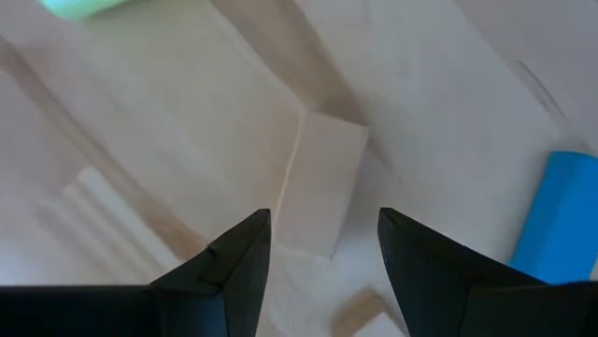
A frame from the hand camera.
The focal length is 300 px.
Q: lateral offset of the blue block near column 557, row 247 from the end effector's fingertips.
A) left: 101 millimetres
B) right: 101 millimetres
B
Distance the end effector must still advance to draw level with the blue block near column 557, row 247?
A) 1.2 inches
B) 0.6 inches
B
